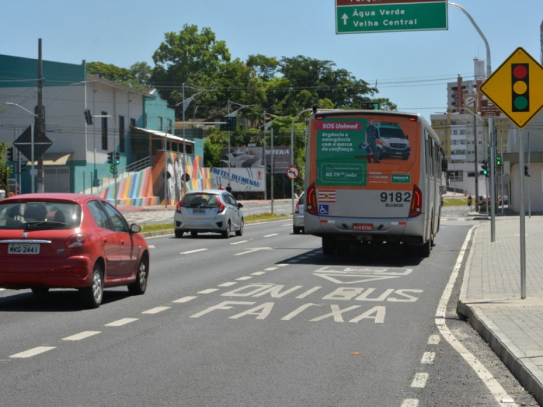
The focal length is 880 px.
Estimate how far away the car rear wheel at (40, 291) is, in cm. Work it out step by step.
Opposite edges: (31, 290), (48, 290)
Real size ≈ 26.2 cm
Size in pixels = 48 - 31 = 17 px
Distance from the camera = focal length × real size / size in pixels = 880 × 26.2 / 17 = 1356.2 cm
